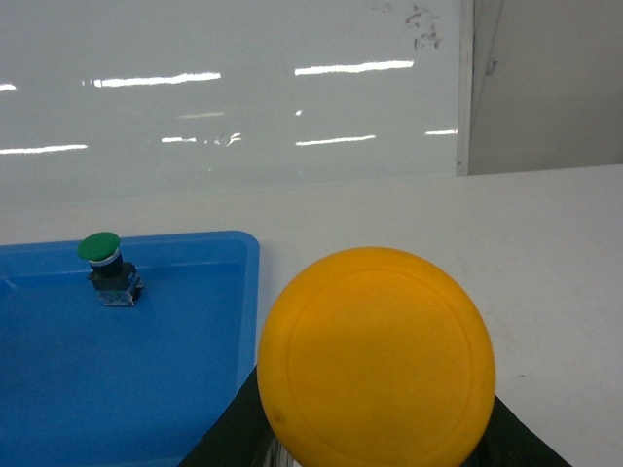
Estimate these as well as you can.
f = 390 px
Input: Compute the depth of the yellow button at pixel (377,355) in camera coordinates. I need it in cm. Number only.
Output: 6.5
Input: Estimate the camera's range to the table at pixel (545,244). I need it in cm. Number only.
Output: 48.4
Input: How far is the box at pixel (58,390) from where the picture was taken in cm? Number only.
Output: 34.1
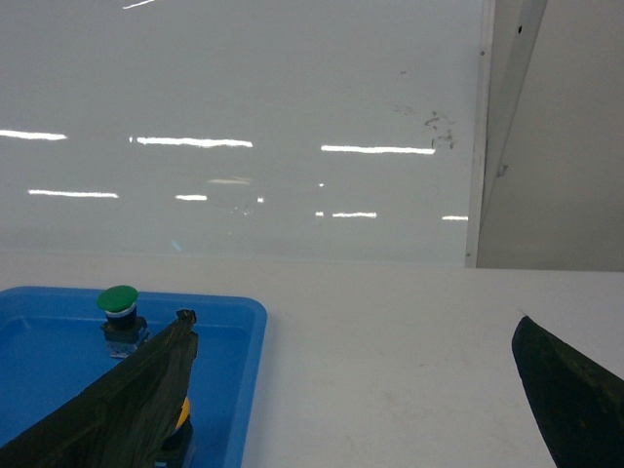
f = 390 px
Input: Compute the depth of the blue box at pixel (235,352) in camera coordinates. I need it in cm. Number only.
Output: 44.1
Input: Estimate the camera's range to the spot at (63,248). I need it in cm. Number only.
Output: 62.4
Input: How far is the spot at (542,295) from where the picture was taken in cm? Number only.
Output: 57.2
